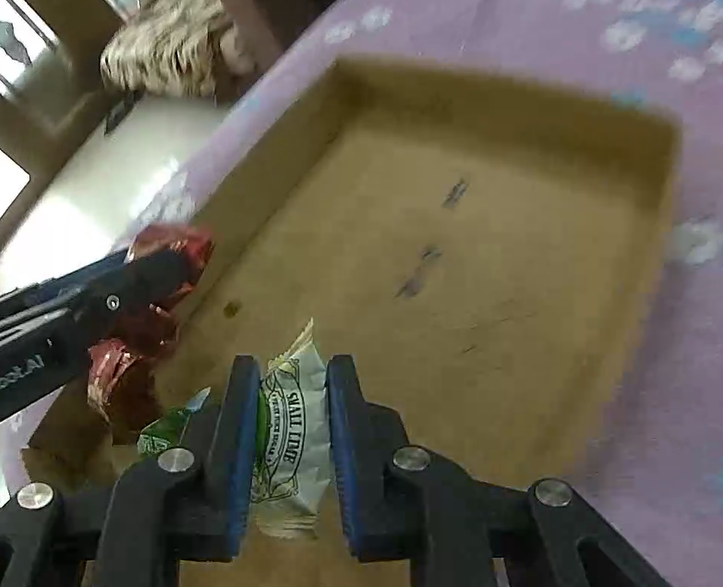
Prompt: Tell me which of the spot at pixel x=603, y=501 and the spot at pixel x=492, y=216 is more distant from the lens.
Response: The spot at pixel x=492, y=216, I'd say.

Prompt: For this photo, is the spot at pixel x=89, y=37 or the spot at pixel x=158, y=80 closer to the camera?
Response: The spot at pixel x=158, y=80, it seems.

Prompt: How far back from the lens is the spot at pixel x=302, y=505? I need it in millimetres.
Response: 101 millimetres from the camera.

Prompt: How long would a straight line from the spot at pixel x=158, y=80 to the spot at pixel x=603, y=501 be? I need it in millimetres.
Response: ~2227 millimetres

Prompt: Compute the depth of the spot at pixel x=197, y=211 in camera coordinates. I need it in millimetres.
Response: Its depth is about 232 millimetres.

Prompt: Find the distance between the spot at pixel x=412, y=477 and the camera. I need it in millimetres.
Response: The spot at pixel x=412, y=477 sits about 77 millimetres away.

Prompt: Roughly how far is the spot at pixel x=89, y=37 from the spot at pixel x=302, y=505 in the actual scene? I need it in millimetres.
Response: The distance is about 3156 millimetres.

